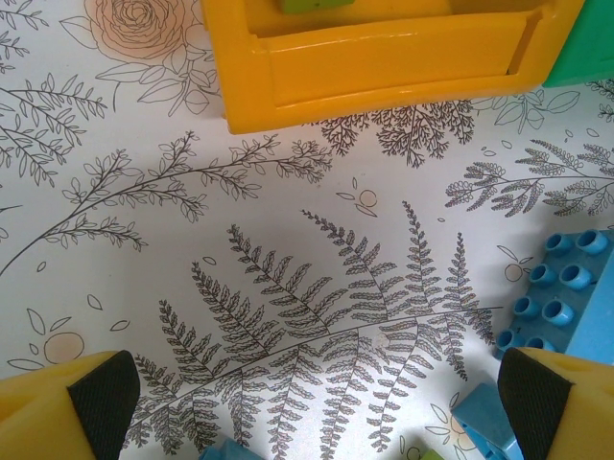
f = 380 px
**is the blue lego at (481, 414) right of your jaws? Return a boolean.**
True

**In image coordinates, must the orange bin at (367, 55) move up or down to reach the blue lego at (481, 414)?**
Down.

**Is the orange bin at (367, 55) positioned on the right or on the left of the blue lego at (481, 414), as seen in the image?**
Left.

